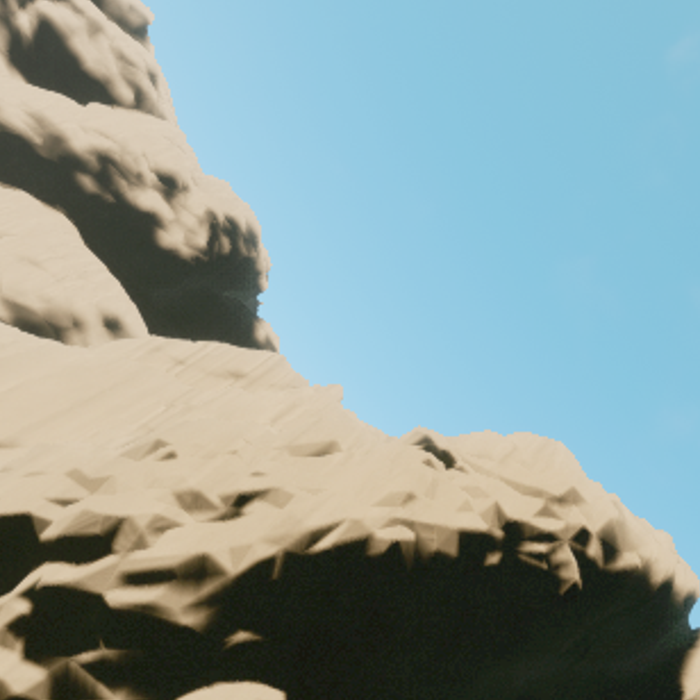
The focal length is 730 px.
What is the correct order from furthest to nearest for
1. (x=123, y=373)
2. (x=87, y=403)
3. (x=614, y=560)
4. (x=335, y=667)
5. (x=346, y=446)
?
1. (x=123, y=373)
2. (x=87, y=403)
3. (x=346, y=446)
4. (x=614, y=560)
5. (x=335, y=667)

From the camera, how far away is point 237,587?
1640 centimetres

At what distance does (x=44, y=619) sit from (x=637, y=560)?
14.7 meters

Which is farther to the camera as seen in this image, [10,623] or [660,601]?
[660,601]

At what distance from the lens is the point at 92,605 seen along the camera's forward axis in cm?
1718

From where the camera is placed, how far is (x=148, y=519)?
1770cm

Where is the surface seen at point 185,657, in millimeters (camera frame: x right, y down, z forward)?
(-3310, 6554, 16098)

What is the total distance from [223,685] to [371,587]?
3.49 metres

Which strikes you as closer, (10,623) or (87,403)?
(10,623)

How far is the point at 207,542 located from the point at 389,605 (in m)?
4.28

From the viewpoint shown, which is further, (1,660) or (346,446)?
(346,446)

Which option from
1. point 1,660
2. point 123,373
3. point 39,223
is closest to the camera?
point 1,660

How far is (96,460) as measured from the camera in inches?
799

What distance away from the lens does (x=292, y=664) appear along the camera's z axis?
15.5 m

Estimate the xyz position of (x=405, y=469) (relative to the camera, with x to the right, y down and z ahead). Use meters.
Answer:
(1.56, 3.11, 18.73)

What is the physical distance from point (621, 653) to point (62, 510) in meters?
15.9

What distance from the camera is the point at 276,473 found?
18.5 metres

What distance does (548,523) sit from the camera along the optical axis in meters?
18.7

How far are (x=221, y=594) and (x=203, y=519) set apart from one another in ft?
6.93

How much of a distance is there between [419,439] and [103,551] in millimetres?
8186

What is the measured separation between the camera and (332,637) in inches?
620

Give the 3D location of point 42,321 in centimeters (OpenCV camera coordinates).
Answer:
(-2838, -247, 7700)

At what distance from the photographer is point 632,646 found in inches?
807
